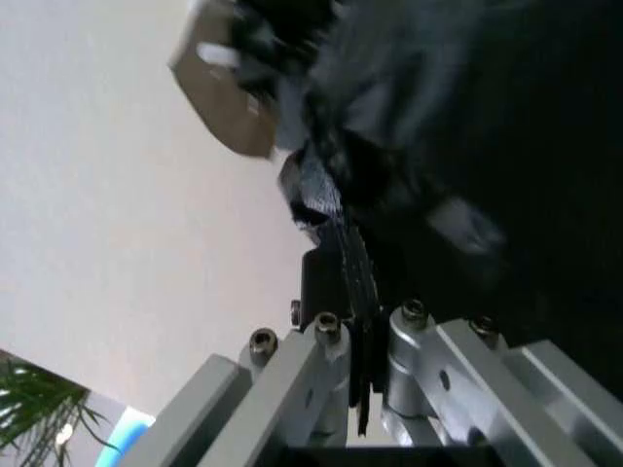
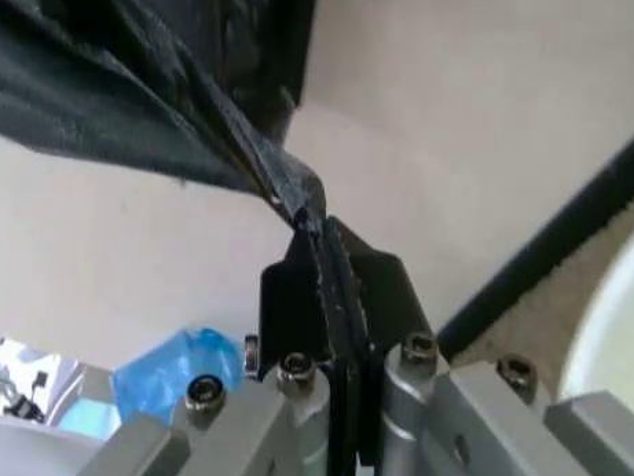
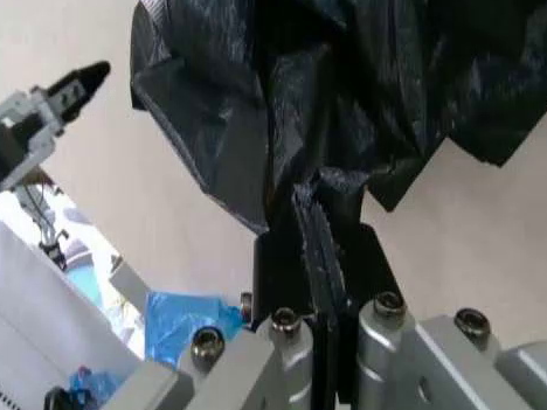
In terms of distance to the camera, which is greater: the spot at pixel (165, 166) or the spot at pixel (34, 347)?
The spot at pixel (34, 347)

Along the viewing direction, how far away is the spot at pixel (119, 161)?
530mm

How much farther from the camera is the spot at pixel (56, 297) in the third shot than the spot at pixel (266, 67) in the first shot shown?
895mm

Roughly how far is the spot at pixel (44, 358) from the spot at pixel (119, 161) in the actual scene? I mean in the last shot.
695mm

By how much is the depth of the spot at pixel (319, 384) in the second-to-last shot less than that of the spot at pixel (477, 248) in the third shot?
338mm

